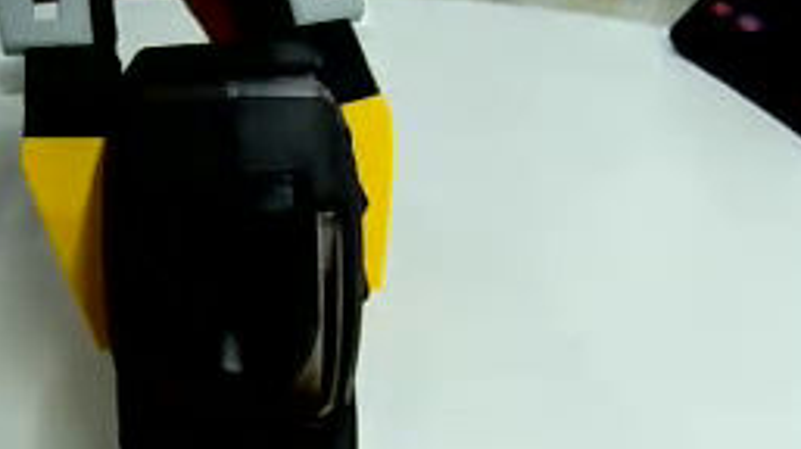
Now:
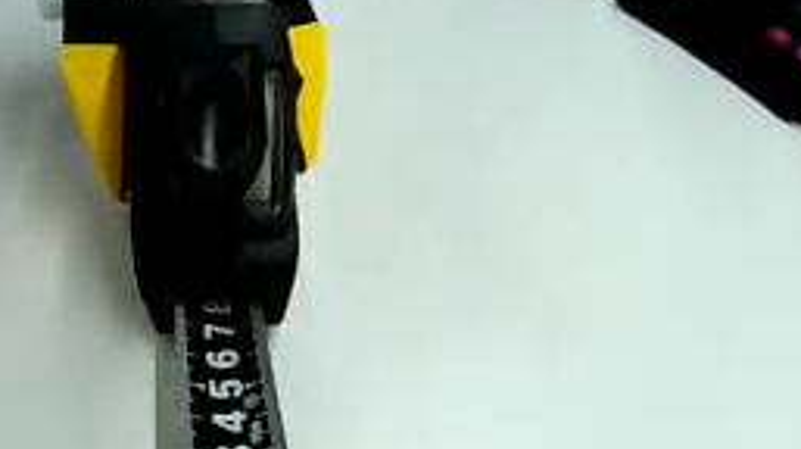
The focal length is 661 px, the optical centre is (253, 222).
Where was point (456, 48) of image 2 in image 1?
[512, 102]
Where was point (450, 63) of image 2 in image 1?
[507, 122]
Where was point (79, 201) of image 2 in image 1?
[69, 309]
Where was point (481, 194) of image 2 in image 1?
[562, 299]
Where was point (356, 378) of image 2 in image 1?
out of view
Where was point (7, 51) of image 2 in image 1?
out of view
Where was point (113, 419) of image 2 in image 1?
out of view
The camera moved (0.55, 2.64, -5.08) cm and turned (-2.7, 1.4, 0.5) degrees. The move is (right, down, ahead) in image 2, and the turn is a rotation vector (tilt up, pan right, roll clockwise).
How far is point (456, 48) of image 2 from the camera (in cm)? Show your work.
Same point in image 1: (512, 102)
Lens distortion: too large to triangulate
Depth: about 38.5 cm
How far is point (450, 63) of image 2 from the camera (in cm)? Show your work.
Same point in image 1: (507, 122)
Lens distortion: too large to triangulate
Depth: about 36.5 cm
